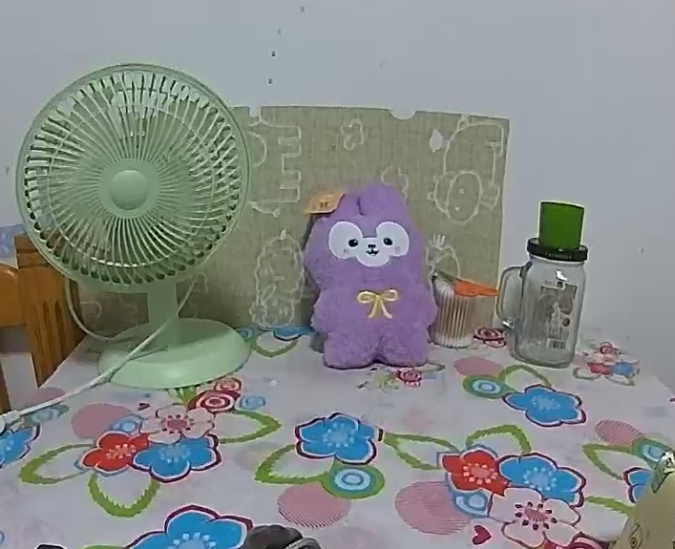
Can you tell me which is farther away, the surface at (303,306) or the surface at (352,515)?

The surface at (303,306)

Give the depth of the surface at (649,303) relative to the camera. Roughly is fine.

0.81 metres

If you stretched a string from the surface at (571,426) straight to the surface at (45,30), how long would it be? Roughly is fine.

0.77 metres

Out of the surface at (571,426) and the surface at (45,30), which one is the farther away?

The surface at (45,30)

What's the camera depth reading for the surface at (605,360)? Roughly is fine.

0.68 metres

